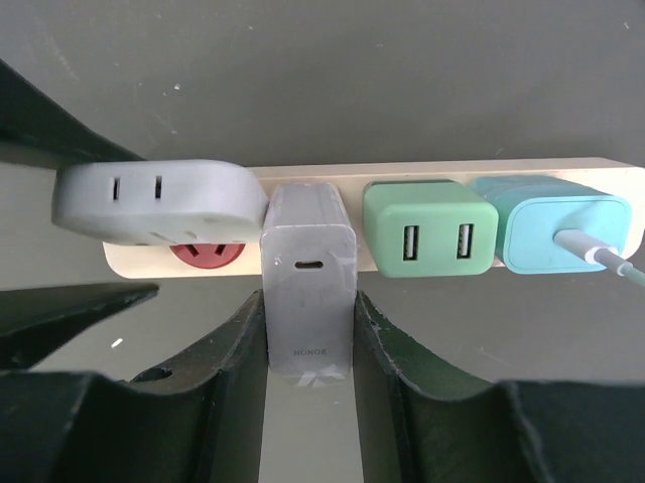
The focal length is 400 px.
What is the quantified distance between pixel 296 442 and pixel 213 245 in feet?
0.462

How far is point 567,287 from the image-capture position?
8.52 inches

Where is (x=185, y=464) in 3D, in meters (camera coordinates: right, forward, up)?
(-0.020, 0.059, -0.033)

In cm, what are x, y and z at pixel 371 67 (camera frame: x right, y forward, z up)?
(2.3, 18.9, 8.5)

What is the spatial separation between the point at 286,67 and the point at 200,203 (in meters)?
0.106

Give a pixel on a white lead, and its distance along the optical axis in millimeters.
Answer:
(615, 258), 121 millimeters

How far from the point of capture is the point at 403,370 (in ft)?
0.251

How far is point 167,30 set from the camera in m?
0.184

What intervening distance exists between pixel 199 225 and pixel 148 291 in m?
0.047

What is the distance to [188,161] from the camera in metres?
0.116

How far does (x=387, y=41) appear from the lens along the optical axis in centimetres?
18.6

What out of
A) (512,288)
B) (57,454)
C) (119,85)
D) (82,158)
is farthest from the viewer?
(512,288)

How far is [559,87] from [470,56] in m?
0.048

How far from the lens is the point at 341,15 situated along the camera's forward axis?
0.183 metres

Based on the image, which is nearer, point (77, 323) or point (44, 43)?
point (77, 323)

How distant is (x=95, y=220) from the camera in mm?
115

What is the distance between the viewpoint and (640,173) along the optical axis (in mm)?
170

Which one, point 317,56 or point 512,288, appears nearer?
point 317,56
